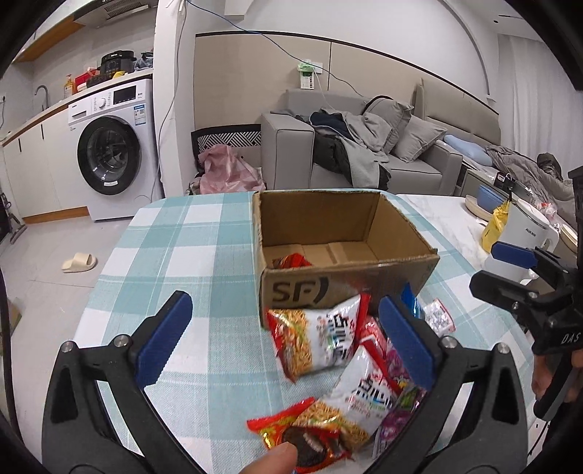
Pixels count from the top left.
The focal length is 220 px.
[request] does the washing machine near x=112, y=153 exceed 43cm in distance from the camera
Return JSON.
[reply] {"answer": true}
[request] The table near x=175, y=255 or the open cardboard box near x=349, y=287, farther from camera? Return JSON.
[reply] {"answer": "table"}
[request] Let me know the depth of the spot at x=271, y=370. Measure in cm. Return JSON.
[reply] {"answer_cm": 20.2}
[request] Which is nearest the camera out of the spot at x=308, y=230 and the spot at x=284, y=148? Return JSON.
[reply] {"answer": "spot at x=308, y=230"}
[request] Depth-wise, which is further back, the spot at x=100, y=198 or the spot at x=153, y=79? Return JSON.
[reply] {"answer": "spot at x=100, y=198"}
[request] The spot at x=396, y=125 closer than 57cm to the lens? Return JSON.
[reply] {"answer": false}
